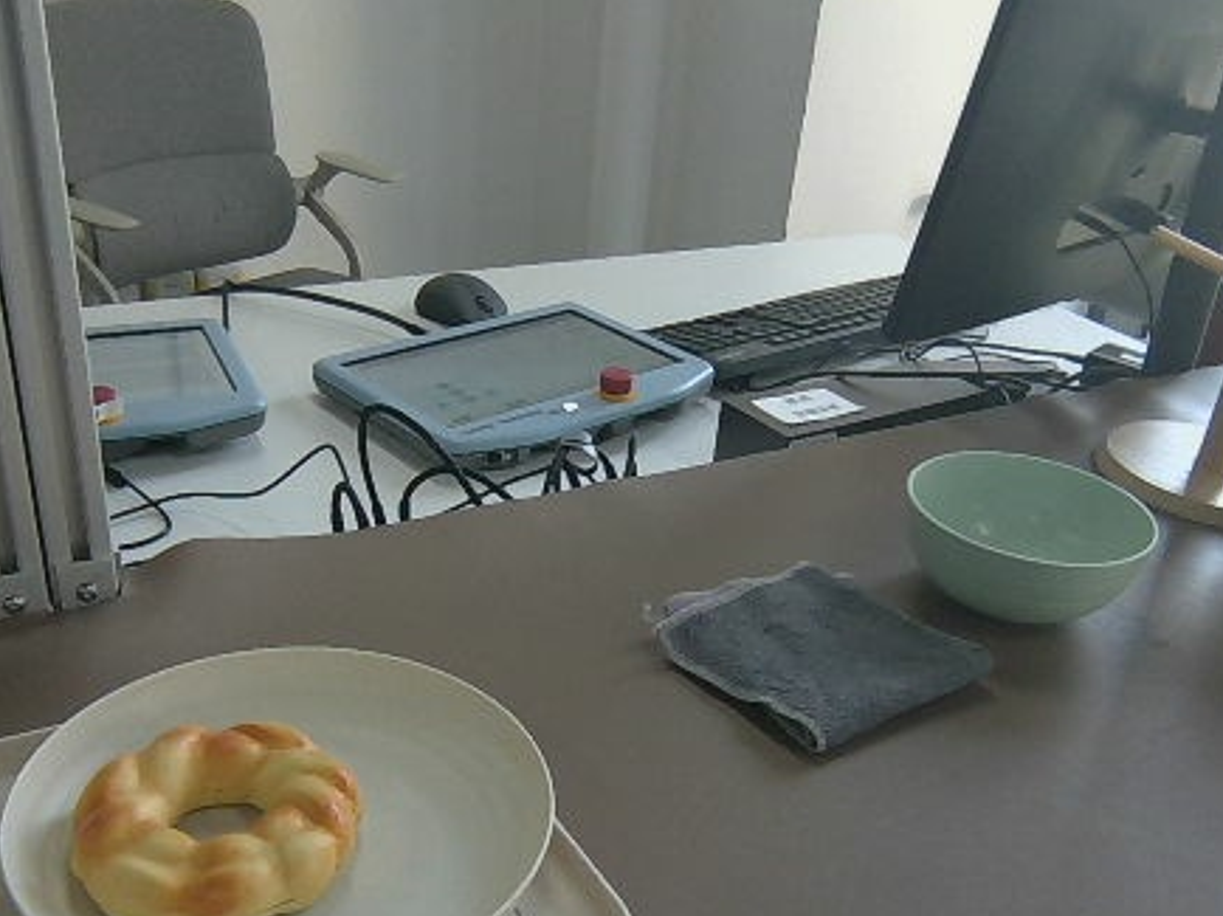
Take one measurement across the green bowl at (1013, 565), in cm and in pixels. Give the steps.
Actual size ≈ 13.5 cm
Edges: (911, 536), (1156, 536)
Size in the image = 1156 - 911 = 245 px
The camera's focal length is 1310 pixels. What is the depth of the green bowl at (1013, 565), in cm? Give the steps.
Depth = focal length · actual size / size in the image = 1310 · 13.5 / 245 = 72.2 cm
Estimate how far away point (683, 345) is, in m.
1.316
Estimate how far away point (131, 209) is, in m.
2.155
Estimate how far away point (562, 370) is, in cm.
118.9
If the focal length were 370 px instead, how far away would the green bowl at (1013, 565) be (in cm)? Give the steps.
Depth = focal length · actual size / size in the image = 370 · 13.5 / 245 = 20.4 cm
